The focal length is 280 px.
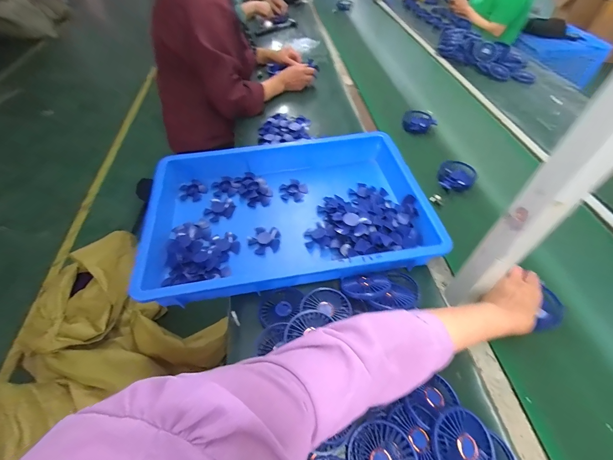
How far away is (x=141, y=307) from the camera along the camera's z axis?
3.277ft

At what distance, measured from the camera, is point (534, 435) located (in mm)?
391

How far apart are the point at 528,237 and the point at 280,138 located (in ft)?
2.145

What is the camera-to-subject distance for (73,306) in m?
0.968

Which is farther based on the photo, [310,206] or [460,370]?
[310,206]

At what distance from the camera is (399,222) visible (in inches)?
23.35

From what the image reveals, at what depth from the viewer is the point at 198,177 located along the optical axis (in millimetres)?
707

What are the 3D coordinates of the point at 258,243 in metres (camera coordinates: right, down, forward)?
(-0.101, 0.027, 0.596)

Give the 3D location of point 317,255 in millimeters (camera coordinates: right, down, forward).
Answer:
(22, 54, 587)

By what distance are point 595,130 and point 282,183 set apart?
55.8cm

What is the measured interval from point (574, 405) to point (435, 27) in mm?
1640

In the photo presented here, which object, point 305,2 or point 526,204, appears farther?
point 305,2

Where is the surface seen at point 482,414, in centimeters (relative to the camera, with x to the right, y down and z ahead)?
(25.2, 26.4, 40.4)

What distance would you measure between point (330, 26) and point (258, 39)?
0.403 meters

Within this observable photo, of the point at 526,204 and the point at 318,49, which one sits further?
the point at 318,49

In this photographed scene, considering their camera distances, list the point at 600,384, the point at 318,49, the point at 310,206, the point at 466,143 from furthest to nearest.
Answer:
the point at 318,49, the point at 466,143, the point at 310,206, the point at 600,384

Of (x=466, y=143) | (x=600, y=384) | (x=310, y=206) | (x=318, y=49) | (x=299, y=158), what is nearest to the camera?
(x=600, y=384)

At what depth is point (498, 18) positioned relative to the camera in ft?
4.792

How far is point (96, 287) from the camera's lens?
1040 millimetres

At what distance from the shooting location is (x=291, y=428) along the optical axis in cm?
21.1

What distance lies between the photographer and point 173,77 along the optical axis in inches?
35.56

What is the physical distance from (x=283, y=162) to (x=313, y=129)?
31.6 cm

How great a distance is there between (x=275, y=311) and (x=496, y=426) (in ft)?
1.194
